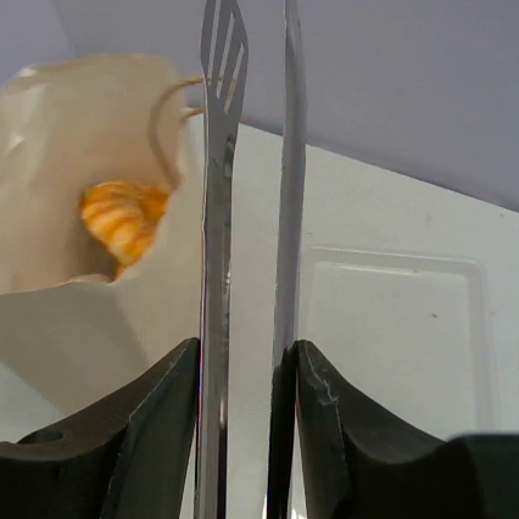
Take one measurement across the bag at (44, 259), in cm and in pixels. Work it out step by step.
True span ≈ 30.3 cm
Endpoints: (35, 66), (52, 403)
Apparent span = √((52 - 35)² + (403 - 66)²) = 337 px
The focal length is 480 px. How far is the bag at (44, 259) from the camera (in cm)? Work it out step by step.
Depth = focal length · true span / apparent span = 480 · 30.3 / 337 = 43.2 cm
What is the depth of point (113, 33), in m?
0.805
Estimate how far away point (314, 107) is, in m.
0.728
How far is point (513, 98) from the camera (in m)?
0.566
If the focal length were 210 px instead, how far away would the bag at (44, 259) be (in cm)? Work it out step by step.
Depth = focal length · true span / apparent span = 210 · 30.3 / 337 = 18.9 cm
